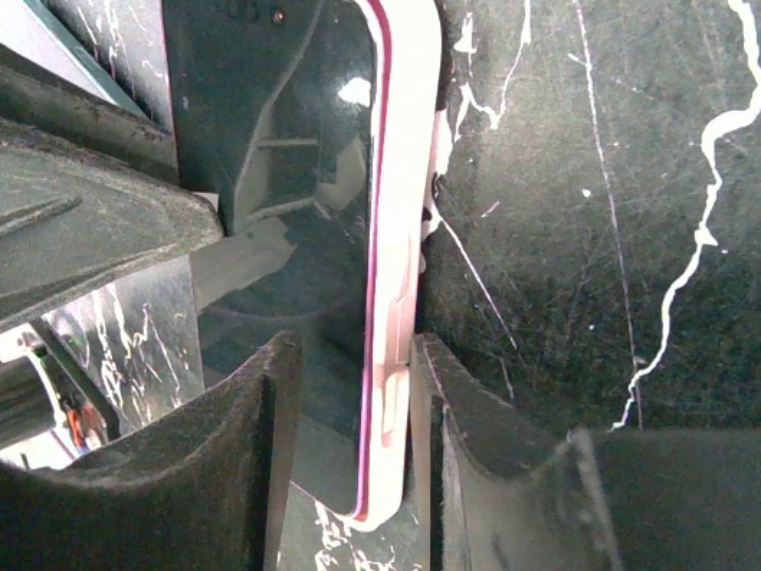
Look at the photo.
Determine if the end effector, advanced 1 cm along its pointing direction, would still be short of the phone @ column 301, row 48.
yes

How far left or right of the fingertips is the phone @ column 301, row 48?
The sideways correction needed to align the end effector with the phone @ column 301, row 48 is 0.9 cm to the left.

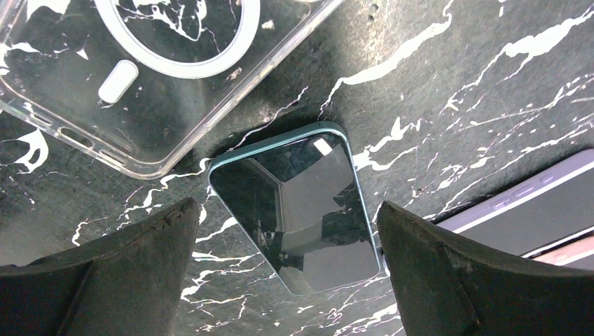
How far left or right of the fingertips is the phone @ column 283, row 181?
The sideways correction needed to align the end effector with the phone @ column 283, row 181 is 0.2 cm to the left.

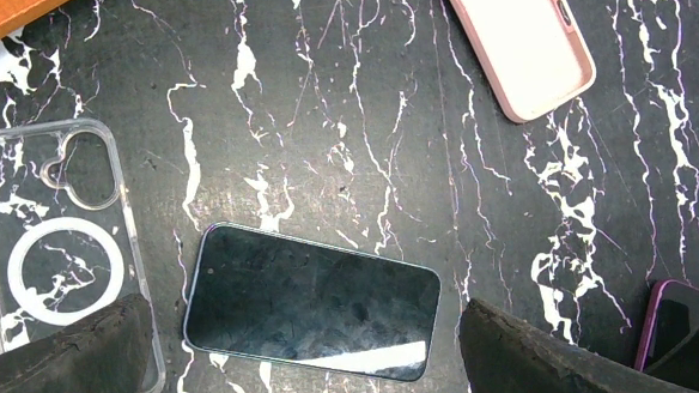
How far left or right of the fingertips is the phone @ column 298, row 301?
The sideways correction needed to align the end effector with the phone @ column 298, row 301 is 0.6 cm to the left.

